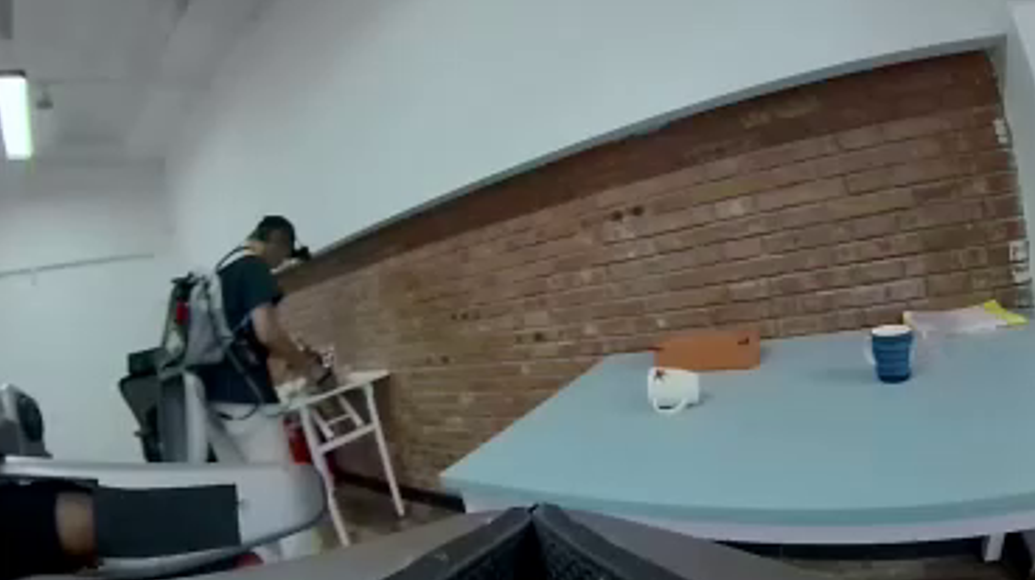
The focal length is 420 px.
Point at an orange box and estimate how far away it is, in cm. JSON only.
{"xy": [722, 351], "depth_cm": 92.6}
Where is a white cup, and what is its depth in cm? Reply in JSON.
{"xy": [671, 385], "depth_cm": 77.5}
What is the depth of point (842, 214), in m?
0.930
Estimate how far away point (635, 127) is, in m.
1.108
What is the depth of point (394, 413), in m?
2.115
